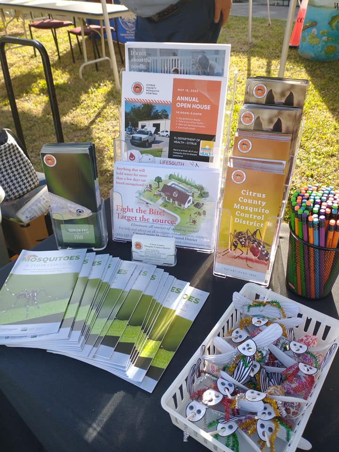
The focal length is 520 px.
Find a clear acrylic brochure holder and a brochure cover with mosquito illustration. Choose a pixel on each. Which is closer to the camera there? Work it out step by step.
Clear acrylic brochure holder: at (82, 231), depth ≈ 111.8 cm
Brochure cover with mosquito illustration: at (248, 222), depth ≈ 98.9 cm
Depths: 98.9 < 111.8
Closer: brochure cover with mosquito illustration
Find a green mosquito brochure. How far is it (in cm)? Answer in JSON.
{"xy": [174, 335], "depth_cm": 93.1}
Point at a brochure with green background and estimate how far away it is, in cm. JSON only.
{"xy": [148, 321], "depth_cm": 94.4}
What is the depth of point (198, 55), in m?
1.05
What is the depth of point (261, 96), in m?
1.04
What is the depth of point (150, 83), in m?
1.08
